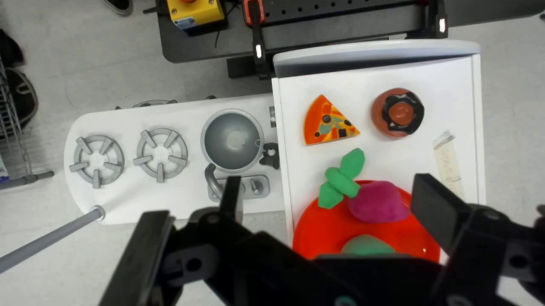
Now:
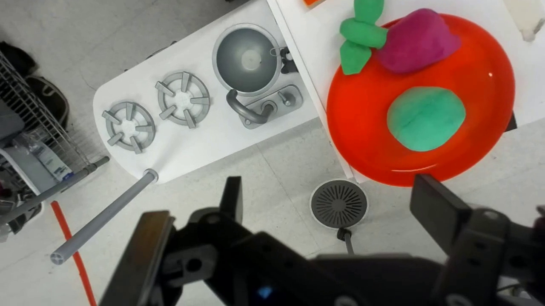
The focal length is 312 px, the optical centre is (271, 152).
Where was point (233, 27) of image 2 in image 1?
[231, 110]
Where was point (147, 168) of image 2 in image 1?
[97, 205]
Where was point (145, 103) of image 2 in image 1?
[124, 143]
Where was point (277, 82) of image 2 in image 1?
[252, 168]
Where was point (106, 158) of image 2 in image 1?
[51, 173]
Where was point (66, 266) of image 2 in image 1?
out of view
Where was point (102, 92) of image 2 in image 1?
[86, 119]
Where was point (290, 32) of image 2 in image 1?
[286, 154]
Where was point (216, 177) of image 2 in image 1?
hidden
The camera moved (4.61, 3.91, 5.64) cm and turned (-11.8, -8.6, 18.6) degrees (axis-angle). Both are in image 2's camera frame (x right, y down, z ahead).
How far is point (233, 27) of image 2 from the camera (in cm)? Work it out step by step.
Same point in image 1: (231, 110)
Lens distortion: small
With the camera's turn undone = (231, 110) rotated by (11.8, 8.6, -18.6) degrees = (254, 52)
Shift in y = 52 - 27 = 25 px
Pixels from centre = 52 - 152 = -100 px
Depth = (focal length * move down - pixels from centre * move ahead) / shift = (312 * 3.91 - (-100) * 5.64) / 25 = (1219.92 - (-564)) / 25 = 1783.92 / 25 = 71.4 cm
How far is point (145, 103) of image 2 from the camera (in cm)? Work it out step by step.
Same point in image 1: (124, 143)
Lens distortion: small
With the camera's turn undone = (124, 143) rotated by (11.8, 8.6, -18.6) degrees = (170, 119)
Shift in x = 170 - 145 = 25 px
Pixels from centre = 170 - 271 = -101 px
Depth = (focal length * move right - pixels from centre * move ahead) / shift = (312 * 4.61 - (-101) * 5.64) / 25 = (1438.32 - (-569.64)) / 25 = 2007.96 / 25 = 80.3 cm
